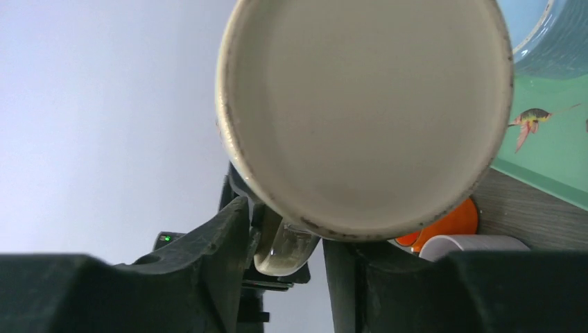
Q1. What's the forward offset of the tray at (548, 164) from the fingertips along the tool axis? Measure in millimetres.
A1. 120mm or so.

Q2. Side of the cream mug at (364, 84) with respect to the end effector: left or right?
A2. Right, that's it.

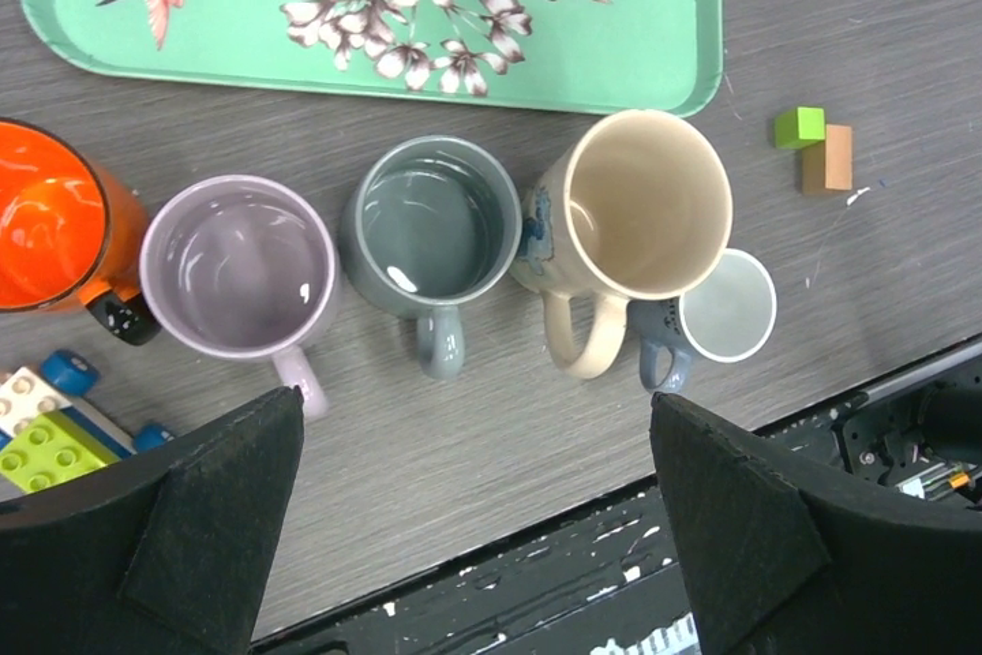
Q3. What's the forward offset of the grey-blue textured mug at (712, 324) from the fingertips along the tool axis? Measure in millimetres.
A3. 167mm or so.

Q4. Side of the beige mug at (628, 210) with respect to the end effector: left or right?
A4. Right, that's it.

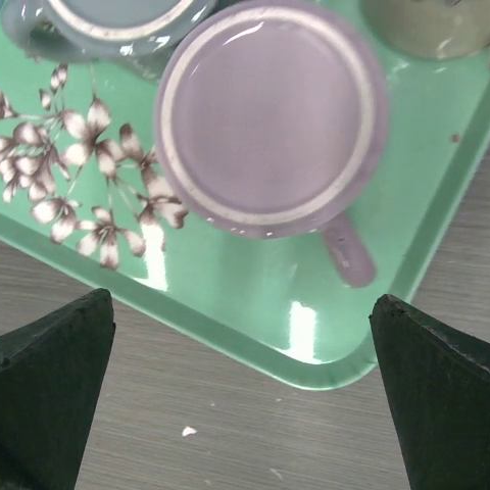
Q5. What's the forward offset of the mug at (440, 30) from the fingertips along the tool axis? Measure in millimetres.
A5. 141mm or so.

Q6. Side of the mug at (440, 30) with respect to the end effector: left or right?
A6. Right, that's it.

